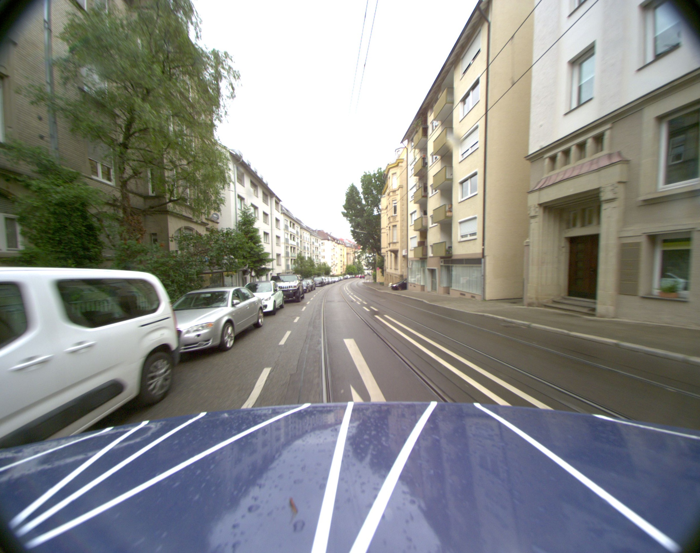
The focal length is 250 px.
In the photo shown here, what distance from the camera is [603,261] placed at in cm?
774

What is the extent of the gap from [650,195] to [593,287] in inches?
141

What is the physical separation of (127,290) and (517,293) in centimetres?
1636

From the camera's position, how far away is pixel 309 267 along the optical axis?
5001 cm

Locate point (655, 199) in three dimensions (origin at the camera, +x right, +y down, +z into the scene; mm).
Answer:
(8094, -2123, 6548)

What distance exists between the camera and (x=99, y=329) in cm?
253

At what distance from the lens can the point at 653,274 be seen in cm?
688

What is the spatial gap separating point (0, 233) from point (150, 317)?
29.8 feet

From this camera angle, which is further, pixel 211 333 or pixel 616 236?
pixel 616 236

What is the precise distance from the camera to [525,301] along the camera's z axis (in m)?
10.8

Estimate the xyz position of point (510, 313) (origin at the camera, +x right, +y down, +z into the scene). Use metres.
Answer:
(6.27, 1.37, 9.69)

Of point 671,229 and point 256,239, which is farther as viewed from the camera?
point 256,239

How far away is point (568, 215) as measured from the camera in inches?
380

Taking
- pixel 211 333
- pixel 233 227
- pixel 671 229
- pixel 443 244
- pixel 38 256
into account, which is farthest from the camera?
pixel 233 227

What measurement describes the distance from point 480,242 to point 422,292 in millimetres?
8850

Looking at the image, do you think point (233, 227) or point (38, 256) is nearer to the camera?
point (38, 256)

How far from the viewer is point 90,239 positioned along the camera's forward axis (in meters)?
10.0

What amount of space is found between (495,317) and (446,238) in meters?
11.8

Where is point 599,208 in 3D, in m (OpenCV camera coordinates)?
(8.66, -2.45, 8.57)

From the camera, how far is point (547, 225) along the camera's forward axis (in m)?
9.89

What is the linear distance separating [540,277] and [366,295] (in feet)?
43.0

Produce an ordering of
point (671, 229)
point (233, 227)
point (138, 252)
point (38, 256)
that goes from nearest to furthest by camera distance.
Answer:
point (671, 229) → point (38, 256) → point (138, 252) → point (233, 227)

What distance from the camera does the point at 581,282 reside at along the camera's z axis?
10.1 m
